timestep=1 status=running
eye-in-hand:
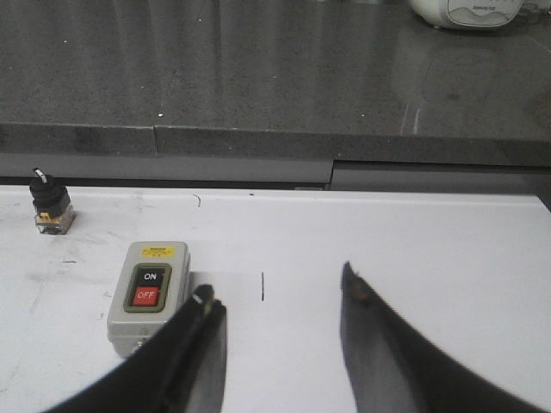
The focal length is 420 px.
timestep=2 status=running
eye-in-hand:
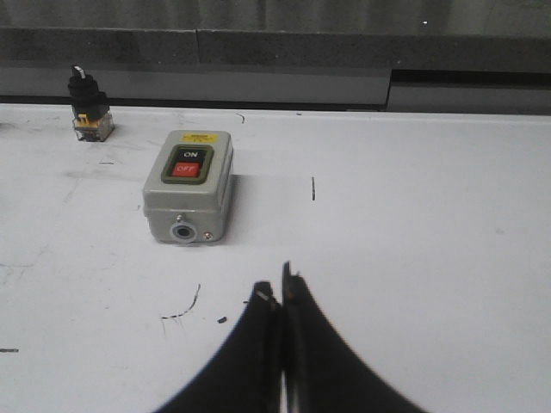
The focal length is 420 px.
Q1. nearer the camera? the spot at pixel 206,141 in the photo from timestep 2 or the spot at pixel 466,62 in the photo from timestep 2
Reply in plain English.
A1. The spot at pixel 206,141 in the photo from timestep 2, by the look of it.

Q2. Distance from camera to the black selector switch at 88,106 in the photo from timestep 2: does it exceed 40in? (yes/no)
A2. No

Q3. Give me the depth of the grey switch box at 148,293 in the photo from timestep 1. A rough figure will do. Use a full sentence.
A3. The camera is 14in from the grey switch box at 148,293 in the photo from timestep 1.

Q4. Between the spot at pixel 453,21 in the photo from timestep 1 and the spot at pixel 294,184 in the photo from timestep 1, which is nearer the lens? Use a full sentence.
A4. The spot at pixel 294,184 in the photo from timestep 1 is nearer the lens.

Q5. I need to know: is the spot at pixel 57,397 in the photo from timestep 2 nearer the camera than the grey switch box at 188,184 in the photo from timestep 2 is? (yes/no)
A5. Yes

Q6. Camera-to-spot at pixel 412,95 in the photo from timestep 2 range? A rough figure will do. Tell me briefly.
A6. 20in or so.

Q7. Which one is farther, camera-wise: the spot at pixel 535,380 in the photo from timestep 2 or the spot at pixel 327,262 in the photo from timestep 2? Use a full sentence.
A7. The spot at pixel 327,262 in the photo from timestep 2 is further away.

